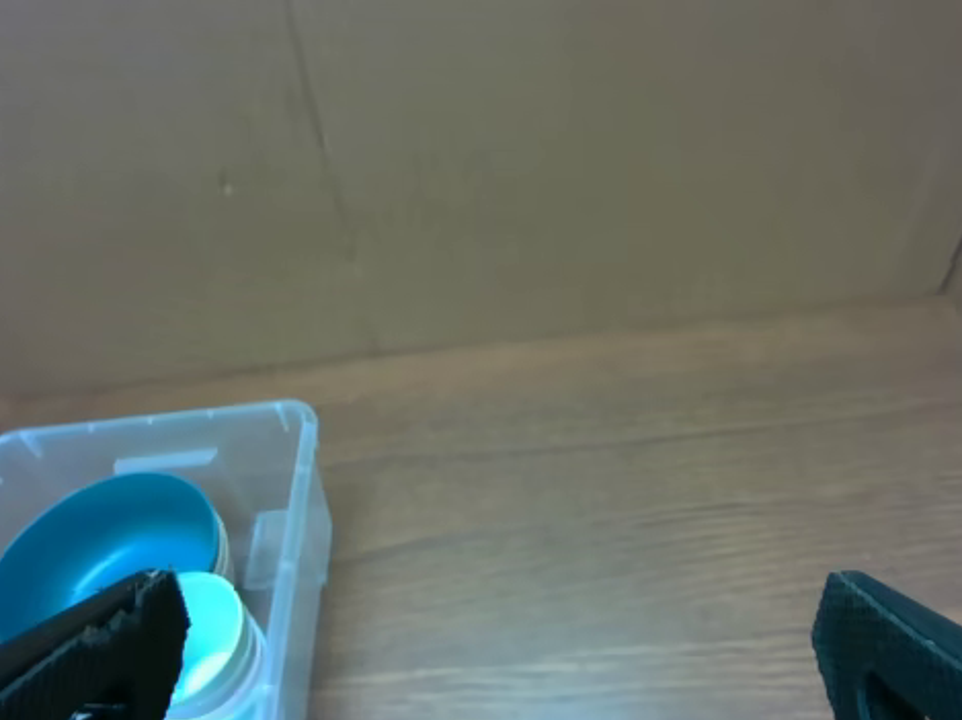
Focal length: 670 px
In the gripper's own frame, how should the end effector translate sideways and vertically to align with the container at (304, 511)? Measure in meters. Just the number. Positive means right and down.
-0.133, 0.217
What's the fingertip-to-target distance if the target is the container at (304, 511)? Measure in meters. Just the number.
0.403
